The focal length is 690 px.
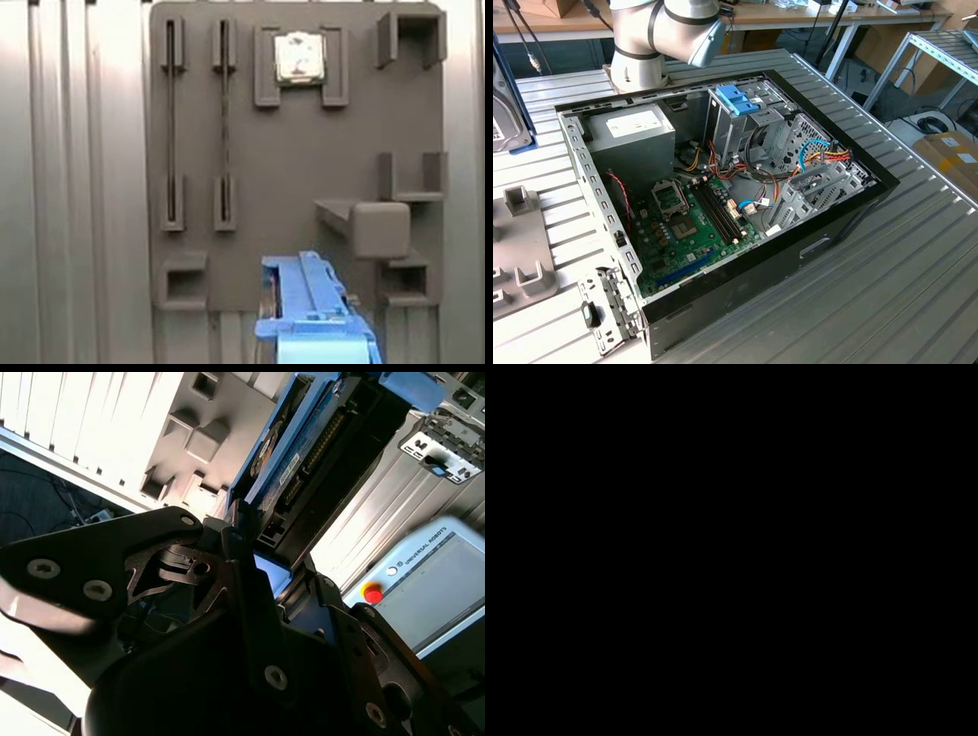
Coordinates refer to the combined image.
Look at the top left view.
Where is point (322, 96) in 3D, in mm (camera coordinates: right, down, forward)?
(56, -60, 473)

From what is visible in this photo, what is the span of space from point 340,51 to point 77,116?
0.191 m

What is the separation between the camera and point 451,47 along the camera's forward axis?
19.32 inches

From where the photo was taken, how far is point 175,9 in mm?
479

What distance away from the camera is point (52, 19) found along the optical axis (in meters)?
0.486

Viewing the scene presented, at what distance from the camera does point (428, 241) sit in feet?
1.591

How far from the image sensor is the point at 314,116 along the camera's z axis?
48.1cm

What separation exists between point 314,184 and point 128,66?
0.155 meters

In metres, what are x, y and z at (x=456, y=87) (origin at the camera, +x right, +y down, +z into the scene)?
(0.156, -0.069, 0.491)

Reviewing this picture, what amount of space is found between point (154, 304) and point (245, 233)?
0.082m

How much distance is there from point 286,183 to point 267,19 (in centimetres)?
11.5

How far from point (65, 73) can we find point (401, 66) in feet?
0.783

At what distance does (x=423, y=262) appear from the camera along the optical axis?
447 millimetres

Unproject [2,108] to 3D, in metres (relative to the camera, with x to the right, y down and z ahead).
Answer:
(-0.169, -0.052, 0.488)

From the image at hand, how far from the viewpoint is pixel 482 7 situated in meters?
0.490

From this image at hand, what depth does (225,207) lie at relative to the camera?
0.466 metres

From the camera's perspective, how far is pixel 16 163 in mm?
489

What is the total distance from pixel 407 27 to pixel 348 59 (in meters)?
0.046
